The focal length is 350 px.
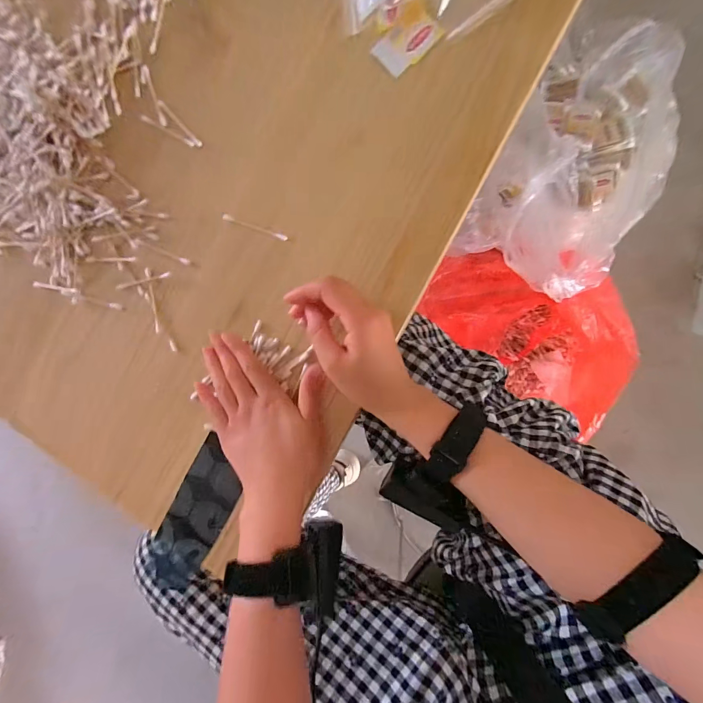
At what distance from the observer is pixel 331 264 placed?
338mm

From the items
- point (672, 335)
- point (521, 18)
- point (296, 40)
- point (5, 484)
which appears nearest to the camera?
point (521, 18)

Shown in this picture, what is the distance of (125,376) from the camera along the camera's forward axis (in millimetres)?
383

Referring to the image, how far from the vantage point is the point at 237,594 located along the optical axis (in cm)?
26.6

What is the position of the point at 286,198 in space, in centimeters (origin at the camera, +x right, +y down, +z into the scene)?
(-6.5, -15.2, 34.9)

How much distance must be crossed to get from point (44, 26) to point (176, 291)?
0.319 m

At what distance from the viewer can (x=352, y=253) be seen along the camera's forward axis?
334 millimetres

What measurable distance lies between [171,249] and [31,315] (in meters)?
0.195

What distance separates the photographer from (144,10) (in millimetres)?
370

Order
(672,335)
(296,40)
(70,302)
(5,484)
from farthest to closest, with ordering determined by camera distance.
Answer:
(5,484), (672,335), (70,302), (296,40)

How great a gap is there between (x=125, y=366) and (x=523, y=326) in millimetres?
638

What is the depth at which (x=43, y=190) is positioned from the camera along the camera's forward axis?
0.380 metres

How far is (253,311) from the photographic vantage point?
0.356 meters

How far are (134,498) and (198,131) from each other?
15.71 inches

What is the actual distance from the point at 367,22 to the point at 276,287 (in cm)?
26.3

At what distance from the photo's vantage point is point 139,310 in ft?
1.240

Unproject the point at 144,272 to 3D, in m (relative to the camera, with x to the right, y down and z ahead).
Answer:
(-0.221, -0.084, 0.377)

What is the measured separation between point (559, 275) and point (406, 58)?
0.334m

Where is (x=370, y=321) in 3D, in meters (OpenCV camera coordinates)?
(0.014, -0.023, 0.272)

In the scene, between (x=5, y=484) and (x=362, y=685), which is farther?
(x=5, y=484)

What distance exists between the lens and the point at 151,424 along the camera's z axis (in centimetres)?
38.0

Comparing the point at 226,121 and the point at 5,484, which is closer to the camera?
the point at 226,121

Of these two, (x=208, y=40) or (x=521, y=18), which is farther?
(x=208, y=40)
